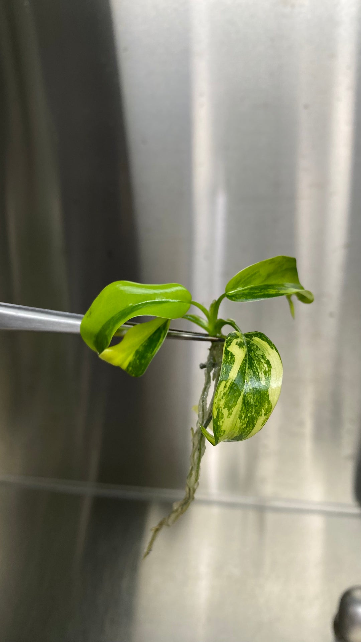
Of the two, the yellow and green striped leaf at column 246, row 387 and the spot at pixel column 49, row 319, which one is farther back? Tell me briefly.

the spot at pixel column 49, row 319

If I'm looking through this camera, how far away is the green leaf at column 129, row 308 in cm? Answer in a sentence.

The depth is 14.9 centimetres.

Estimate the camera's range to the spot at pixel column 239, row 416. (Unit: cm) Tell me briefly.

Looks like 13.3 centimetres.

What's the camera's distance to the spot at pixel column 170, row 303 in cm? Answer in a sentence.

It's about 15.3 centimetres away.

